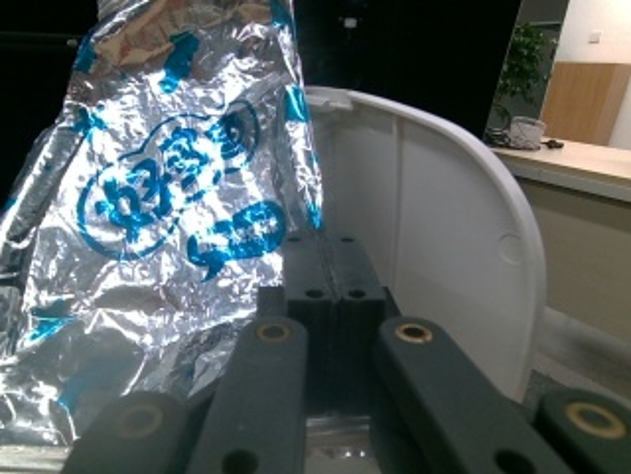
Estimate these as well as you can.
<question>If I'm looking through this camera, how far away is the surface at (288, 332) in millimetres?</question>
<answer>72 mm</answer>
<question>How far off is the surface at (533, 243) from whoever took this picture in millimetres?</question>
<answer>114 mm</answer>
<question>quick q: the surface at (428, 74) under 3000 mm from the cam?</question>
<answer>yes</answer>
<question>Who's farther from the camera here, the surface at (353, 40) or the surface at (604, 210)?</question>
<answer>the surface at (604, 210)</answer>
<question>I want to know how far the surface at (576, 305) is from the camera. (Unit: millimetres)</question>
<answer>1546 mm</answer>
